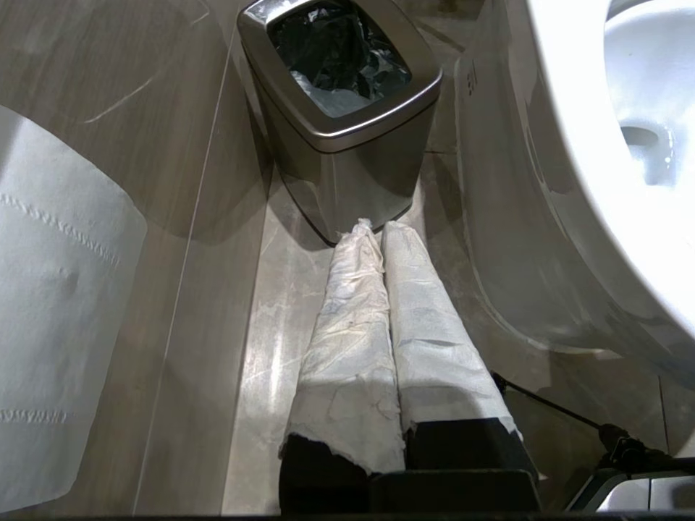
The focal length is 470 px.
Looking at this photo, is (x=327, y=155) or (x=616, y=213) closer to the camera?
(x=616, y=213)

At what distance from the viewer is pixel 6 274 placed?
114 mm

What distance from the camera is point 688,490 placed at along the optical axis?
38.6cm

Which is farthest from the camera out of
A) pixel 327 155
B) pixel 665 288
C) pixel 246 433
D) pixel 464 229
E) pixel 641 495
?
pixel 464 229

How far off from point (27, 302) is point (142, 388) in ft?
0.941

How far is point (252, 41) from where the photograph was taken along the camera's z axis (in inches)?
21.16

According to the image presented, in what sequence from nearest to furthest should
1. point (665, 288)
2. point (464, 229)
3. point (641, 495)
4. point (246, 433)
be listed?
point (665, 288)
point (641, 495)
point (246, 433)
point (464, 229)

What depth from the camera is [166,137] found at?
15.07 inches

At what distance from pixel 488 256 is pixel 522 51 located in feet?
0.990

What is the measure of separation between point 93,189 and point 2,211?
0.112 feet

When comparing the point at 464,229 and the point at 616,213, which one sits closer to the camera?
the point at 616,213

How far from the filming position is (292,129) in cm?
53.7

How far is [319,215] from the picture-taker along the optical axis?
0.687 meters

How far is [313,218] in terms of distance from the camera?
0.719 m

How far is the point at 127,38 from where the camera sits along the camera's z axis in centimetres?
30.9

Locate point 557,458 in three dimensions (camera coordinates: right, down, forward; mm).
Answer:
(273, 257, 611)

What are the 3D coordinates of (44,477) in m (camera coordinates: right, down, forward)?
(-0.084, 0.061, 0.127)

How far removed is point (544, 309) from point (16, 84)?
0.521m

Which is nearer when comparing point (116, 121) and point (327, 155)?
point (116, 121)

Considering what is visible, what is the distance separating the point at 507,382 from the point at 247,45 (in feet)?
1.791

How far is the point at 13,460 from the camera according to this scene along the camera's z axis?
11.4cm

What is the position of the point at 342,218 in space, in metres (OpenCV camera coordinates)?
(-0.007, -0.062, 0.686)

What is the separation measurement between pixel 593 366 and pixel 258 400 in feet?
1.526
